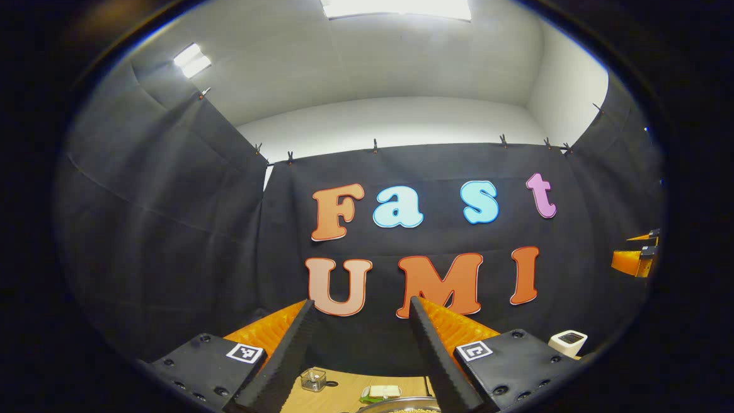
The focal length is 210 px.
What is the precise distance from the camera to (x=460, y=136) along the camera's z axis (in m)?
1.681

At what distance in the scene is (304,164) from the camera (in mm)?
1211

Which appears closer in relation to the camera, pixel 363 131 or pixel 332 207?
pixel 332 207

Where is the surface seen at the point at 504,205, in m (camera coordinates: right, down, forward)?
(0.638, -0.009, 0.772)

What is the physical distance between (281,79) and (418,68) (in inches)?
58.85

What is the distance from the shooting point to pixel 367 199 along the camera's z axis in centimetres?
98.9

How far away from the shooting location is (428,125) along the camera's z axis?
179.6 cm

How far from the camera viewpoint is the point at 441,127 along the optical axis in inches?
69.33

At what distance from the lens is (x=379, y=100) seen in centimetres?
205.3

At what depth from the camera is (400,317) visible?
28.58 inches

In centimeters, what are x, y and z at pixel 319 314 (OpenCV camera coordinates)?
(-21.9, 58.4, 81.5)

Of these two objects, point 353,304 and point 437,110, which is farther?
point 437,110

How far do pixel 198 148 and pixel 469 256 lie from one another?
50.17 inches

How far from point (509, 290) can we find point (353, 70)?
240.2cm

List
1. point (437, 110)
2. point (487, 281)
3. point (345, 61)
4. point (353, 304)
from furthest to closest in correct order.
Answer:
point (437, 110) → point (345, 61) → point (353, 304) → point (487, 281)

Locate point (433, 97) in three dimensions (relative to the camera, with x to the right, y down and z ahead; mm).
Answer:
(819, -1495, 2015)

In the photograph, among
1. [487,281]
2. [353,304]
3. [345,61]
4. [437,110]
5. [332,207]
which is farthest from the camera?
[437,110]

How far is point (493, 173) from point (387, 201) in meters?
0.576

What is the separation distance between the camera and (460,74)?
1596mm

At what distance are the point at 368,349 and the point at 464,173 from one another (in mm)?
1060

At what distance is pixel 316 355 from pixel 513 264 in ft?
3.470

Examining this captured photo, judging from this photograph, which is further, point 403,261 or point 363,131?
point 363,131

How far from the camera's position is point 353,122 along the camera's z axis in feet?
6.316
